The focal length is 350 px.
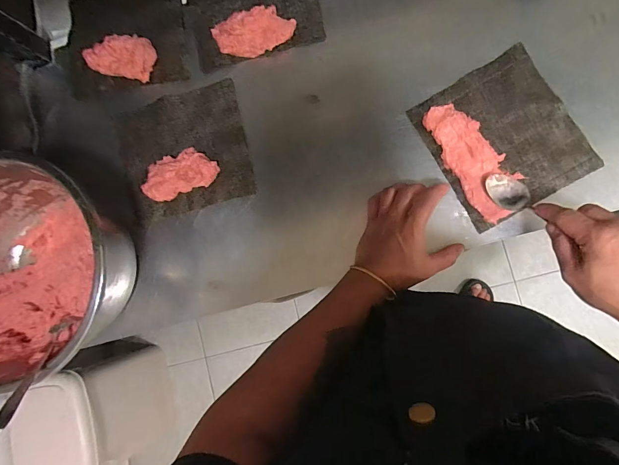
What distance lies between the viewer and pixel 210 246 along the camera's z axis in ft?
1.864

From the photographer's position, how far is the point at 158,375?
1.430 meters

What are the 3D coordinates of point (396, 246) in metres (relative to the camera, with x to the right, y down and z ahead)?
(0.109, 0.017, 0.425)

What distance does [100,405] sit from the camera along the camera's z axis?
3.915 feet

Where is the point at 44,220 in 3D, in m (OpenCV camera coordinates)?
(-0.409, -0.019, 0.598)

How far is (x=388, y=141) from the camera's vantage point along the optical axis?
0.500m

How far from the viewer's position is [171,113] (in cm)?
57.5

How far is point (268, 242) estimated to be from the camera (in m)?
0.542

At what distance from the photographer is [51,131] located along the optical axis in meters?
0.617

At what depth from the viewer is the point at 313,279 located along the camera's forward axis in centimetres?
50.8

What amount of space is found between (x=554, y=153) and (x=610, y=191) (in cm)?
8.7

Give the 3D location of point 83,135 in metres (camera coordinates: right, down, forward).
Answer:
(-0.367, -0.159, 0.622)

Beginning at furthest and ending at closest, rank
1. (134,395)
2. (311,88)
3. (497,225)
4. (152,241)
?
(134,395), (152,241), (311,88), (497,225)

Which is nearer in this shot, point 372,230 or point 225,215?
point 372,230

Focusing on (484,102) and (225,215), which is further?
(225,215)

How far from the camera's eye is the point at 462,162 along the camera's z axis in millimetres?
458

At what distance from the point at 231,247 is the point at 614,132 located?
566 millimetres

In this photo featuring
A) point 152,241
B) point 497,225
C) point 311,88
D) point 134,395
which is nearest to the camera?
point 497,225

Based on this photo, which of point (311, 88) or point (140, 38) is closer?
point (311, 88)

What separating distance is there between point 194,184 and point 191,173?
0.053 ft

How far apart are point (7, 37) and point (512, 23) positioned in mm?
733

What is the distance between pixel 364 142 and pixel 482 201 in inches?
7.24

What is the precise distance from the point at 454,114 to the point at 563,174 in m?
0.165
